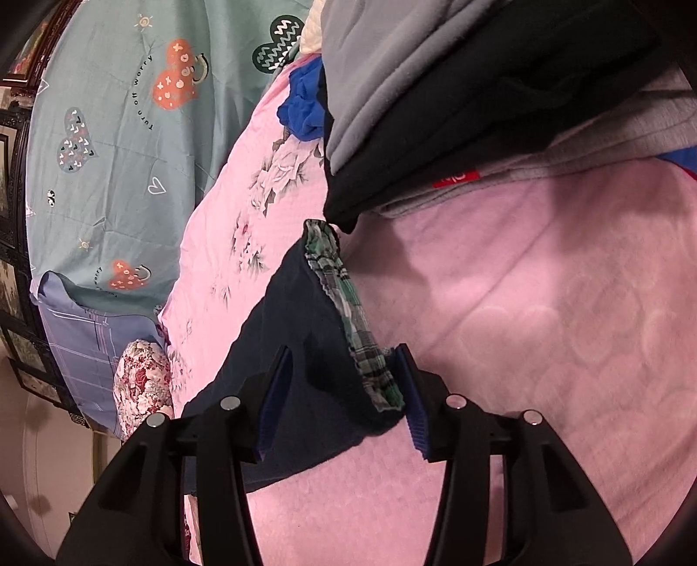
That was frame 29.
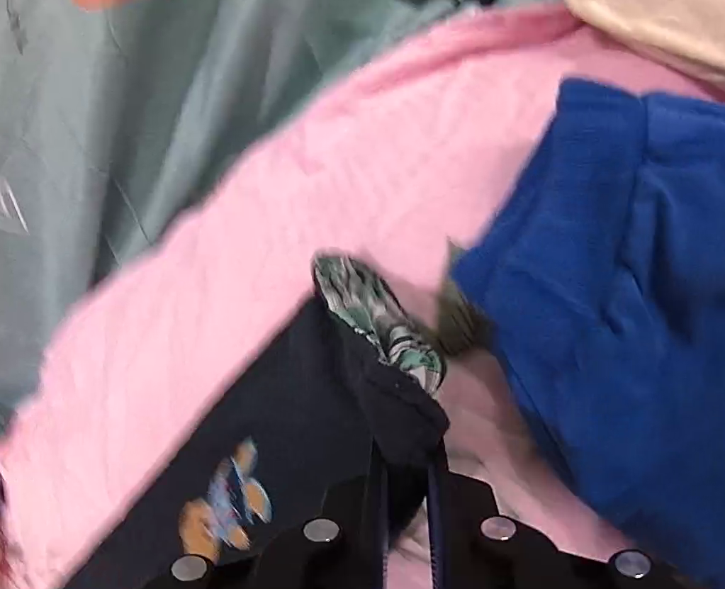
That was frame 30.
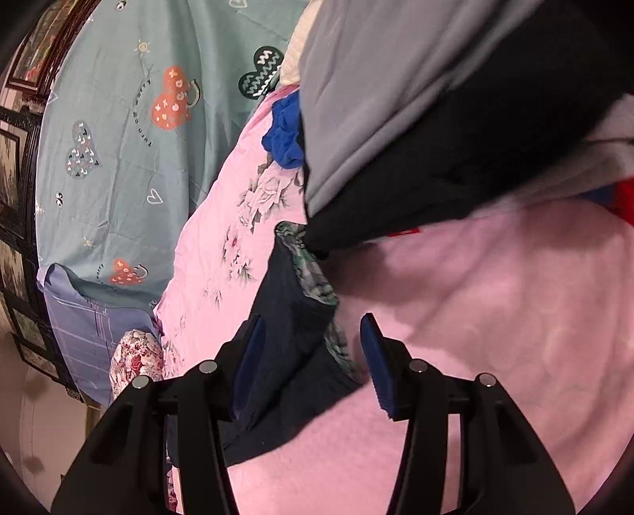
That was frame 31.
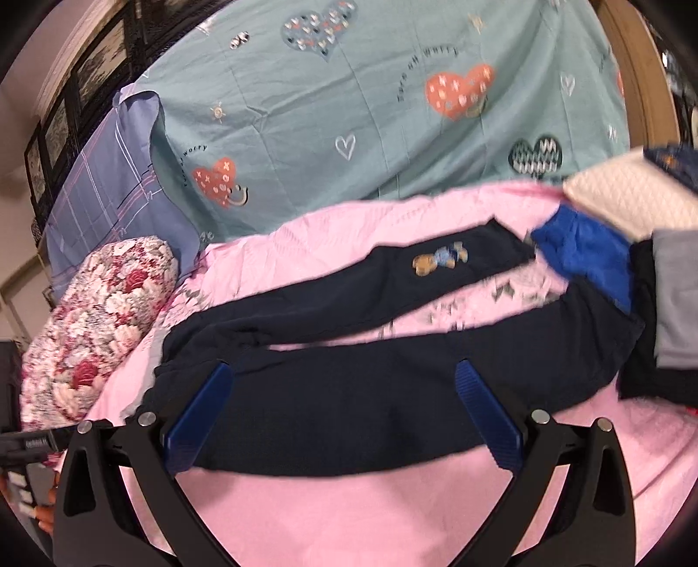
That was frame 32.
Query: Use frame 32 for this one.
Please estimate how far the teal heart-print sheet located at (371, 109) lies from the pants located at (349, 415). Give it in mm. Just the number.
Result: 514
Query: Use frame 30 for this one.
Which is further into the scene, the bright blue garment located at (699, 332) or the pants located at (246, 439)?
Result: pants
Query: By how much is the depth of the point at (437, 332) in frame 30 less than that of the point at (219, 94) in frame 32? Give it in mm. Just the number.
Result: 283
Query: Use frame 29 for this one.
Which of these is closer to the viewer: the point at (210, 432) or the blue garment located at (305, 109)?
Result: point at (210, 432)
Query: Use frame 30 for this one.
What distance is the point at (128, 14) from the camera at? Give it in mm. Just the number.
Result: 208
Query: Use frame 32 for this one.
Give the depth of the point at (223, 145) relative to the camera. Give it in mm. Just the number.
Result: 524
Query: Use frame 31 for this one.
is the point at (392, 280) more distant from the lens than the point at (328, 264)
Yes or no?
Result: No
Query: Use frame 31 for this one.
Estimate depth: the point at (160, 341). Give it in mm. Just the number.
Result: 757
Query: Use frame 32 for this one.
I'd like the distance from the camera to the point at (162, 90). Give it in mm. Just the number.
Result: 441
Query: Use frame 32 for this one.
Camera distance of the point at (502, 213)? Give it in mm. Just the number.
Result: 410
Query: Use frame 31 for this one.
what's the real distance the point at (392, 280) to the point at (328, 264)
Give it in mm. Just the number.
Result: 68
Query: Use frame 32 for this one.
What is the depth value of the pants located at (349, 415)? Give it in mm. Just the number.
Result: 231
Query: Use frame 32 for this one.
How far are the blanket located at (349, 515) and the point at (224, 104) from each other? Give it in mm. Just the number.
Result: 728
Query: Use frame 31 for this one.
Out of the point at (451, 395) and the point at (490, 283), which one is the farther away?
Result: point at (490, 283)
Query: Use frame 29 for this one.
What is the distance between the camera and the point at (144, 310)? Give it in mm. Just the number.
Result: 729
